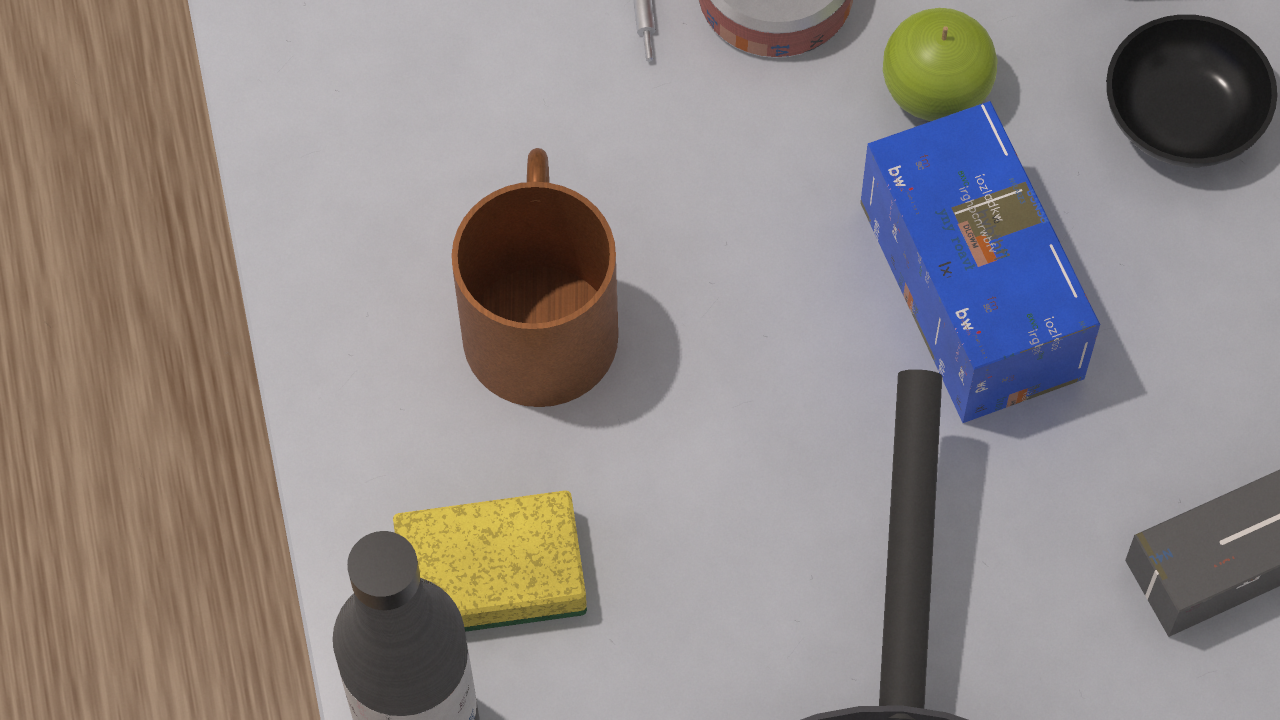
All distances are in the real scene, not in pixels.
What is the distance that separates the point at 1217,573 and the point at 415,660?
1.347 ft

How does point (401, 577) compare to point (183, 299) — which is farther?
point (183, 299)

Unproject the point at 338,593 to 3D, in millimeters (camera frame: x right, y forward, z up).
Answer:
(-151, 1621, -117)

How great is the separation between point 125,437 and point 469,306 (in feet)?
3.342

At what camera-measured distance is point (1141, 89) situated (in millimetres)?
1732

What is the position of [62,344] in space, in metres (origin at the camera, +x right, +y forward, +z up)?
(-0.461, 2.584, 0.012)

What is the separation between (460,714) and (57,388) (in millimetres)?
1129

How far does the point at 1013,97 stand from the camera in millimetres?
1736

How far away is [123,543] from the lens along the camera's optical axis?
251.3cm

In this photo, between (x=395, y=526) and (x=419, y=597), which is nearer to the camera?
(x=419, y=597)

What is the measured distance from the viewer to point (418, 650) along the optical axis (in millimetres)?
1433

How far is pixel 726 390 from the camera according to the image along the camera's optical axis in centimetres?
166.6

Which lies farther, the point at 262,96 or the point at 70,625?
the point at 70,625

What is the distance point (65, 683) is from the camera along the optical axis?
2.466 metres

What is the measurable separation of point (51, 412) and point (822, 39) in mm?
1018

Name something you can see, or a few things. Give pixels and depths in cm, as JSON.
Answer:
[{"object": "bowl", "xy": [1191, 90], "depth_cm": 173.2}, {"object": "sponge", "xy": [502, 558], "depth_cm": 160.0}]

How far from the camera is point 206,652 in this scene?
247.6 centimetres

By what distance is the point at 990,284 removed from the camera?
5.296 ft
